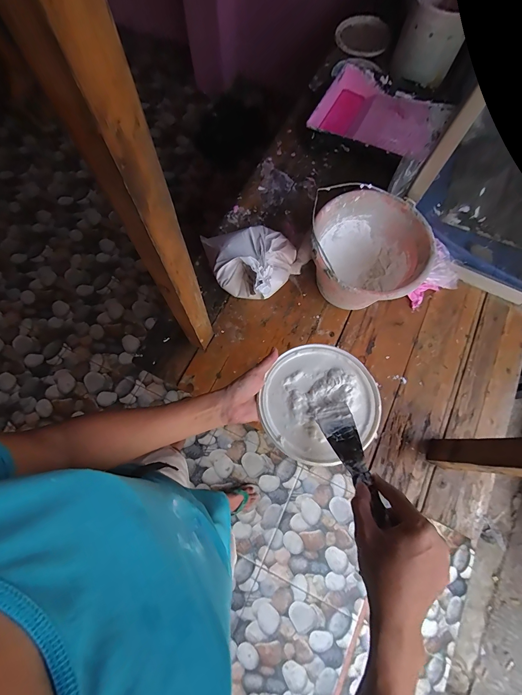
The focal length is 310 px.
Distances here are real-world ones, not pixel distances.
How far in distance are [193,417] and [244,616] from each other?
1153mm

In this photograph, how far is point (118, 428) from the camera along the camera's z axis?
385 mm

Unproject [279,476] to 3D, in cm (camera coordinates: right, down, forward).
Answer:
(7.6, 53.7, 128.7)

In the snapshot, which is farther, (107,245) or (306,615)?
(107,245)

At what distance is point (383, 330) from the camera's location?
0.726m

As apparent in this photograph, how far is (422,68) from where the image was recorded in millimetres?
892

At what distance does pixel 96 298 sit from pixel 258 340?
3.797ft

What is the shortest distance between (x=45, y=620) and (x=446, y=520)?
68.0cm

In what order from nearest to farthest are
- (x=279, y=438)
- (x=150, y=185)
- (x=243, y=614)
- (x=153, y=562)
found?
(x=153, y=562) → (x=150, y=185) → (x=279, y=438) → (x=243, y=614)

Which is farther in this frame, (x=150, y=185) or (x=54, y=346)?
(x=54, y=346)

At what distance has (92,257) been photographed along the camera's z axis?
156.6 cm

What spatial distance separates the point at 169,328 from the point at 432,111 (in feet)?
2.999

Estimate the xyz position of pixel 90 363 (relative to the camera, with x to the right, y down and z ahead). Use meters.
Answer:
(-0.781, 0.074, 1.390)

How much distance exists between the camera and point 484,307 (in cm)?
75.2

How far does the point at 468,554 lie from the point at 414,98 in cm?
167.1

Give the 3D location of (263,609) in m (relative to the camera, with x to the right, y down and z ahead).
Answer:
(0.007, 0.984, 1.157)

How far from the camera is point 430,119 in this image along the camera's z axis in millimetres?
842

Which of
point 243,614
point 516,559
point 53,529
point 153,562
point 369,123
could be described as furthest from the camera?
point 516,559

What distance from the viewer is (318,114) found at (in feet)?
2.983

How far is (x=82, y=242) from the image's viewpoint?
1.579m

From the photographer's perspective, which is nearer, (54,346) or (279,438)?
(279,438)

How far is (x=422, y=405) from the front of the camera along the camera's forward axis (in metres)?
0.674

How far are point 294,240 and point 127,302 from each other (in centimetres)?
102.1
